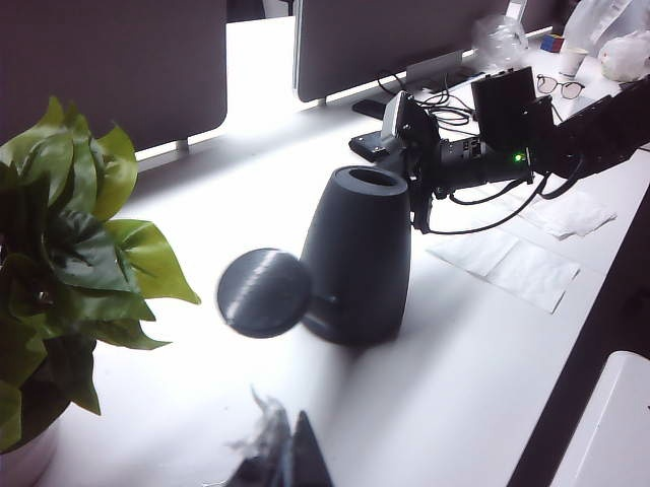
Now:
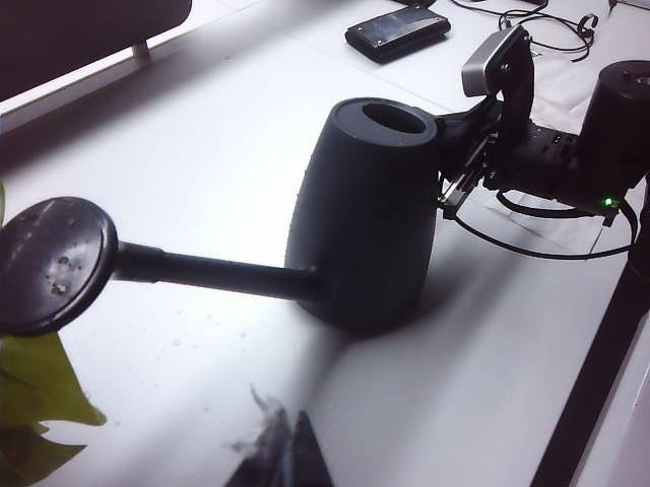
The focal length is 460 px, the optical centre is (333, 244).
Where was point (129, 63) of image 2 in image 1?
[172, 154]
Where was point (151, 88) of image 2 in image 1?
[190, 172]
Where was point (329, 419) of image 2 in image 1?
[333, 421]
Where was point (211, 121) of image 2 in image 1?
[238, 197]
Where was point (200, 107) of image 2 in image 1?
[229, 187]
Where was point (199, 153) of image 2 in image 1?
[227, 219]
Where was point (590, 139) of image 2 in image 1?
moved
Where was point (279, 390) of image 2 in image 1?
[290, 397]
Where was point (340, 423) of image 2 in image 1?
[342, 425]
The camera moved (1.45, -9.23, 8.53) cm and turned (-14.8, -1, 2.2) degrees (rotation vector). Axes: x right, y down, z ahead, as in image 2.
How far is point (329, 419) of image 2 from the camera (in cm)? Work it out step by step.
Match in image 1: (333, 421)
Lens distortion: small
Without the rotation = (333, 421) rotated by (14.8, 1, -2.2) degrees = (345, 294)
Disparity in y = 294 − 419 = -125 px
Pixels from centre = 294 − 244 = 50 px
Depth = (focal length × move down − pixels from centre × move ahead) ÷ disparity = (460 × (-9.23) − 50 × 8.53) ÷ (-125) = (-4245.8 − 426.5) ÷ (-125) = -4672.3 ÷ (-125) = 37.4 cm
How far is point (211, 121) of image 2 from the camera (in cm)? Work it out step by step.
Match in image 1: (238, 197)
Lens distortion: small
Without the rotation = (238, 197) rotated by (14.8, 1, -2.2) degrees = (237, 75)
Disparity in y = 75 − 121 = -46 px
Pixels from centre = 75 − 244 = -169 px
Depth = (focal length × move down − pixels from centre × move ahead) ÷ disparity = (460 × (-9.23) − (-169) × 8.53) ÷ (-46) = (-4245.8 − (-1441.57)) ÷ (-46) = -2804.23 ÷ (-46) = 61.0 cm
